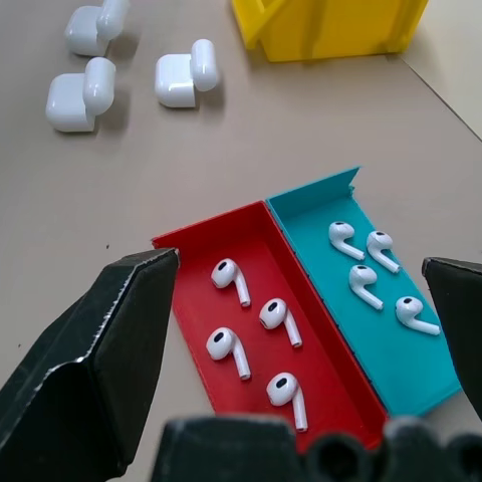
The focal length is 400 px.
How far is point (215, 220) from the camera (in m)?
0.236
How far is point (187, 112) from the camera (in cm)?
31.4
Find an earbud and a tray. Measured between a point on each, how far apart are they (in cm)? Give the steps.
Earbud: at (283, 389), depth ≈ 20.1 cm
Tray: at (341, 401), depth ≈ 20.9 cm
Offset across the image ≈ 3.2 cm
Depth offset = 20.9 − 20.1 = 0.8 cm
Distance = √(offset across the image² + depth offset²) = √(3.2² + 0.8²) = 3.3 cm
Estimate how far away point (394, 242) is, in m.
0.268
